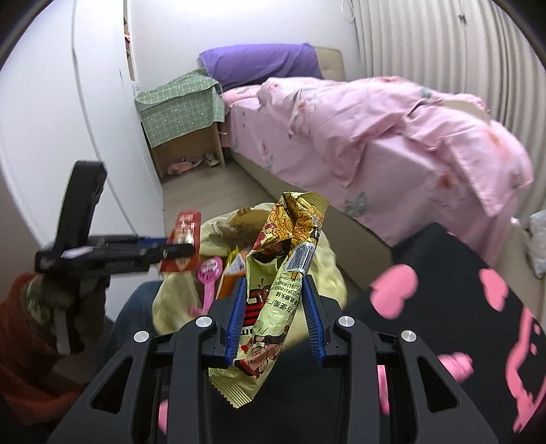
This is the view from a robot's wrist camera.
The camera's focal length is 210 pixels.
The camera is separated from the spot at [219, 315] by 9 cm.
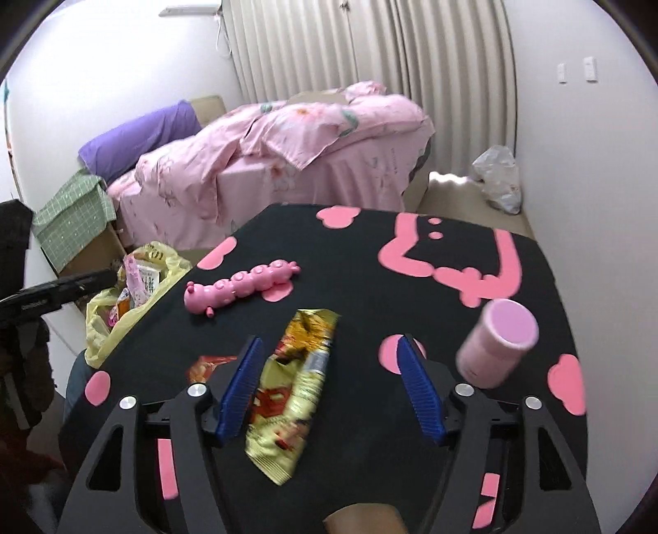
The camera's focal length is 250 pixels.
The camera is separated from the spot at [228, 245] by 39 cm.
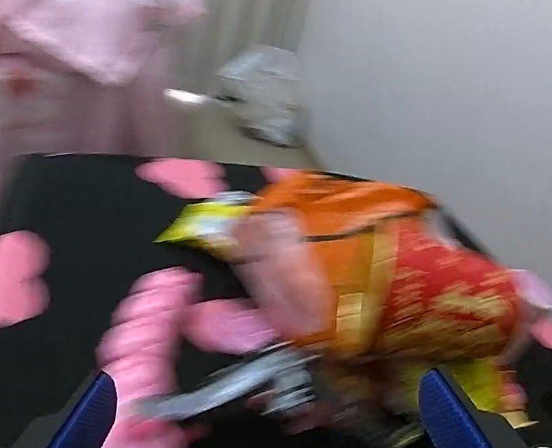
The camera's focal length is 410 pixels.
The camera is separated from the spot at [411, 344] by 19 cm.
